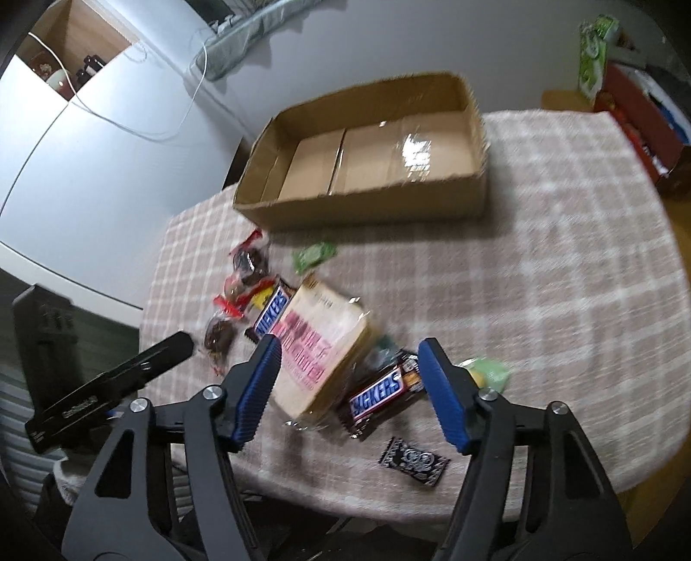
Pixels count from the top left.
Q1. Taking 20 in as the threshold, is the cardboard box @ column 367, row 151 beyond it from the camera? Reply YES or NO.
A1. NO.

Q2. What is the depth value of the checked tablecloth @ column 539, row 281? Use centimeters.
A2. 17.6 cm.

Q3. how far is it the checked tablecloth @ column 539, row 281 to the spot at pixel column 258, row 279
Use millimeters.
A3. 280 mm.

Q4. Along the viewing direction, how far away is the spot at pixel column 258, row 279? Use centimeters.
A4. 28.9 cm.

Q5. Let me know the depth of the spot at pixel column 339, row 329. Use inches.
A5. 7.6 in.

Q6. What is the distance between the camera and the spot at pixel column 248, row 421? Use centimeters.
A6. 7.2 cm.

